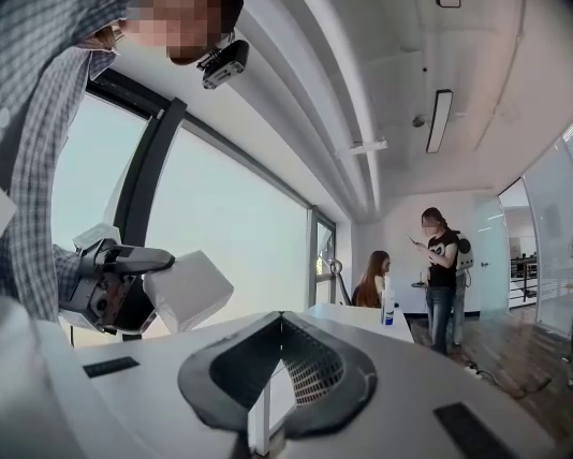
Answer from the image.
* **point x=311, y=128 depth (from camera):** 1.085 metres
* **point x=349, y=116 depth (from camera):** 1.387 metres
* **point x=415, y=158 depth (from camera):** 2.579 metres
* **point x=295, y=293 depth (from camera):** 1.597 metres
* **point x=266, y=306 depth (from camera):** 1.227 metres
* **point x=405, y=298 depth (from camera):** 2.521 metres
